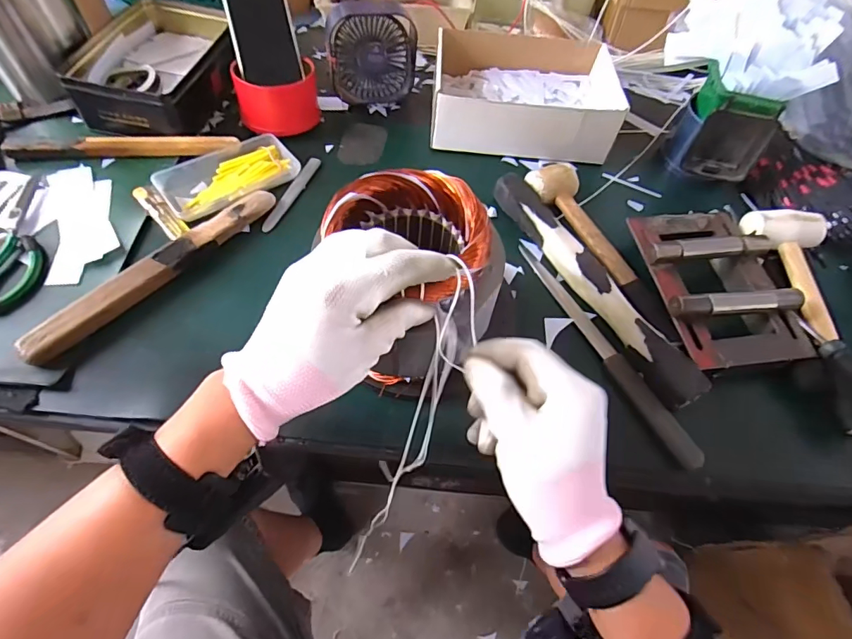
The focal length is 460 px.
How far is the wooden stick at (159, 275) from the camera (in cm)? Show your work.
Edges: (21, 358), (270, 193)
Actual size ~ 30.5 cm
Size in pixels = sqrt((270 - 21)**2 + (358 - 193)**2) = 299 px
Distance = focal length * actual size / size in pixels = 460 * 30.5 / 299 = 46.9 cm
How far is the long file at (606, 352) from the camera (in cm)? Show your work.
Edges: (520, 245), (699, 468)
Actual size ~ 29.8 cm
Size in pixels = sqrt((699 - 520)**2 + (468 - 245)**2) = 286 px
Distance = focal length * actual size / size in pixels = 460 * 29.8 / 286 = 47.9 cm
